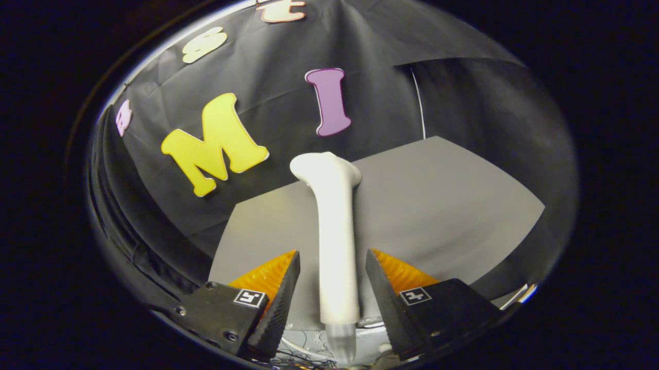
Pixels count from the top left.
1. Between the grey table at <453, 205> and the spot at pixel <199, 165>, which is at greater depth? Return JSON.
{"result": "spot at pixel <199, 165>"}
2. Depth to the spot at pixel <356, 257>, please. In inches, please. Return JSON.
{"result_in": 6.3}
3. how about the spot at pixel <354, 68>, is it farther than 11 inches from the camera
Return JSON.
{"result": true}
